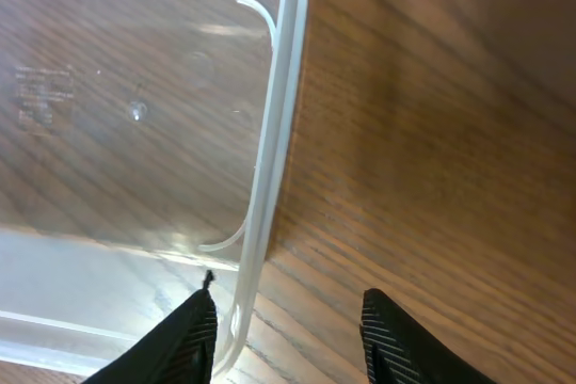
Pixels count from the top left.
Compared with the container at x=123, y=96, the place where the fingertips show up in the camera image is lower.
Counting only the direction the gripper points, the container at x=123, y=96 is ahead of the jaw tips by 0.138 m.
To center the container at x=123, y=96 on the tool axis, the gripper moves 0.099 m left and 0.037 m up.
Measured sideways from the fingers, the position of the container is 0.099 m left.
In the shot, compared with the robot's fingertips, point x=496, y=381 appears lower.
